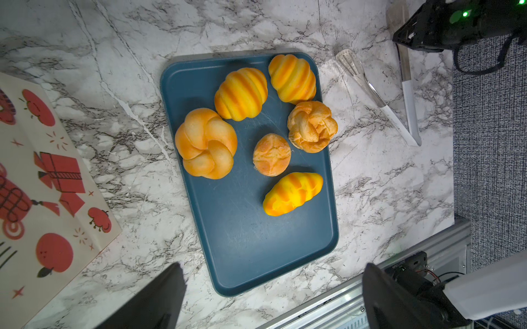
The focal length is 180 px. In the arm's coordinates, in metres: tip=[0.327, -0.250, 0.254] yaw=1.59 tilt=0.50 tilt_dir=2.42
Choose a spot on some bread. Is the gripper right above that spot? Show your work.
Bread: pixel (205, 137)
Going straight down, the gripper lands at: (221, 185)
Error right in the picture ≈ -0.024 m
Error up in the picture ≈ 0.073 m
Picture right, in the arm's axes = (cos(yaw), sin(yaw)) = (cos(1.59), sin(1.59)) = (-0.019, 1.000)
Picture up, in the arm's axes = (-sin(yaw), cos(yaw)) = (-1.000, -0.019)
Move = error right × picture right + error up × picture up = -0.024 × (-0.019, 1.000) + 0.073 × (-1.000, -0.019) = (-0.073, -0.025) m
New position = tip + move = (0.327, -0.250) + (-0.073, -0.025) = (0.254, -0.275) m
Distance to move = √((-0.073)² + (-0.025)²) = 0.077 m
Lined up (within 0.02 m)? 0.077 ≥ 0.02, so no
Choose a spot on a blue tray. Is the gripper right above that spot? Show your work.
Blue tray: pixel (255, 246)
Going straight down, the gripper lands at: (221, 185)
Error right in the picture ≈ 0.059 m
Error up in the picture ≈ -0.112 m
Picture right, in the arm's axes = (cos(yaw), sin(yaw)) = (cos(1.59), sin(1.59)) = (-0.019, 1.000)
Picture up, in the arm's axes = (-sin(yaw), cos(yaw)) = (-1.000, -0.019)
Move = error right × picture right + error up × picture up = 0.059 × (-0.019, 1.000) + (-0.112) × (-1.000, -0.019) = (0.111, 0.061) m
New position = tip + move = (0.327, -0.250) + (0.111, 0.061) = (0.438, -0.189) m
Distance to move = √(0.111² + 0.061²) = 0.127 m
Lined up (within 0.02 m)? 0.127 ≥ 0.02, so no
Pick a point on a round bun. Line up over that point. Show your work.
Round bun: pixel (311, 125)
Going straight down, the gripper lands at: (221, 185)
Error right in the picture ≈ 0.143 m
Error up in the picture ≈ 0.094 m
Picture right, in the arm's axes = (cos(yaw), sin(yaw)) = (cos(1.59), sin(1.59)) = (-0.019, 1.000)
Picture up, in the arm's axes = (-sin(yaw), cos(yaw)) = (-1.000, -0.019)
Move = error right × picture right + error up × picture up = 0.143 × (-0.019, 1.000) + 0.094 × (-1.000, -0.019) = (-0.097, 0.141) m
New position = tip + move = (0.327, -0.250) + (-0.097, 0.141) = (0.230, -0.109) m
Distance to move = √((-0.097)² + 0.141²) = 0.171 m
Already lined up (within 0.02 m)? 0.171 ≥ 0.02, so no
